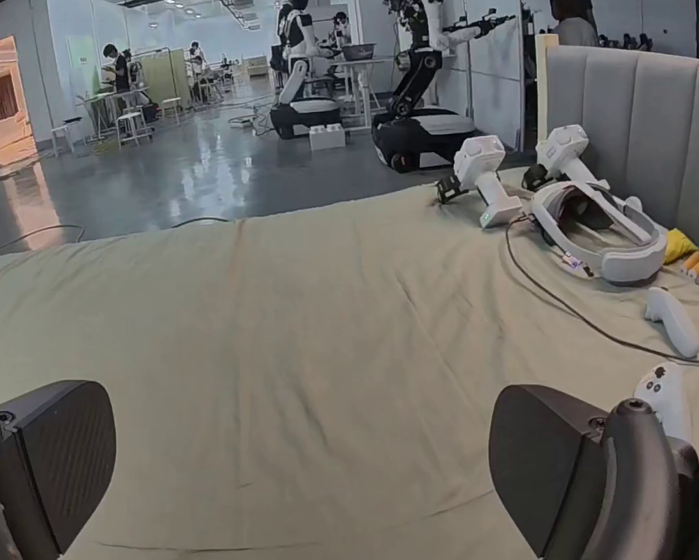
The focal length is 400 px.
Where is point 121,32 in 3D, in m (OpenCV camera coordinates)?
(-3.954, -4.174, 5.150)

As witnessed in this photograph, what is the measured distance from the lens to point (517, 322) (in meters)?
0.557

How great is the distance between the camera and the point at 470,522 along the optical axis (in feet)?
1.074

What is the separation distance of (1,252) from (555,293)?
3.057 meters

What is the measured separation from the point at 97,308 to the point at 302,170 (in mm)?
2445

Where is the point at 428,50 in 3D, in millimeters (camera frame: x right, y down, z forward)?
(556, -1471, 2275)

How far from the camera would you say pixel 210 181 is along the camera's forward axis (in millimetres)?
2969

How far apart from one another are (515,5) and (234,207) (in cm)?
229.1

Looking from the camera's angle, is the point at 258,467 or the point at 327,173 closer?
the point at 258,467

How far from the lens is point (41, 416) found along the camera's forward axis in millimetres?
66

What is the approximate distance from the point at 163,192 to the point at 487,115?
2.716 meters

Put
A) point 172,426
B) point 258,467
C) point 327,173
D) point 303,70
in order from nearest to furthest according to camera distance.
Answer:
point 258,467 → point 172,426 → point 327,173 → point 303,70

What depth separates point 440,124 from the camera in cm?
246.2

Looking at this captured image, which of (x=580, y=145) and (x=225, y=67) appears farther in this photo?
(x=225, y=67)

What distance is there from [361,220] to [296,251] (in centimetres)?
18.4

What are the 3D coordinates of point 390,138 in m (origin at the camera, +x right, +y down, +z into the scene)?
(0.287, -0.930, 2.510)

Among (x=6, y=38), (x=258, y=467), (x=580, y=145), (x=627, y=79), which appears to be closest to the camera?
(x=258, y=467)

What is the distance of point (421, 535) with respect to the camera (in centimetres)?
32.3

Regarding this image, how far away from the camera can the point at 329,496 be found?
364mm

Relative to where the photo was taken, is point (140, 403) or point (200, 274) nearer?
point (140, 403)

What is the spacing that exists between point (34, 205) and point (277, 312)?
146.75 inches

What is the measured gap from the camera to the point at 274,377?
1.665 feet

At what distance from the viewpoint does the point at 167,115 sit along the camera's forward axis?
559.7cm
